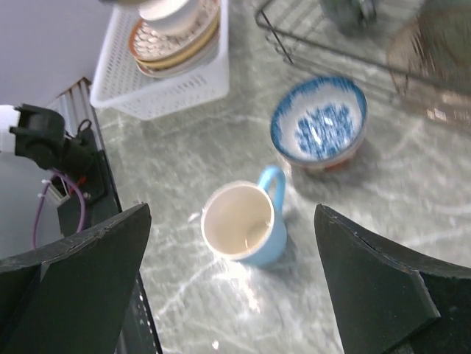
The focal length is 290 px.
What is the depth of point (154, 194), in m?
0.498
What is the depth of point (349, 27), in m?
0.486
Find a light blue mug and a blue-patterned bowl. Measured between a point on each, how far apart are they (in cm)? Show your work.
Light blue mug: at (243, 224), depth ~ 37.8 cm
Blue-patterned bowl: at (319, 119), depth ~ 39.6 cm
Gap in the image plane ~ 17.5 cm
Depth gap = 39.6 - 37.8 = 1.8 cm
Distance = sqrt(gap in the image plane**2 + depth gap**2) = sqrt(17.5**2 + 1.8**2) = 17.6 cm
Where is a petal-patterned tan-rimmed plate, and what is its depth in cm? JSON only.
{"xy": [148, 46], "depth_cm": 59.8}
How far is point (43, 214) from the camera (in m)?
0.583
